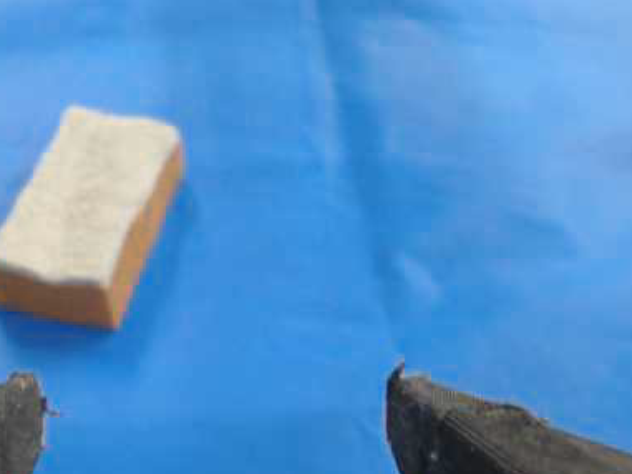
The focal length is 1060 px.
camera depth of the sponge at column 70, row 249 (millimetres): 443
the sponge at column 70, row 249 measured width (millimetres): 62
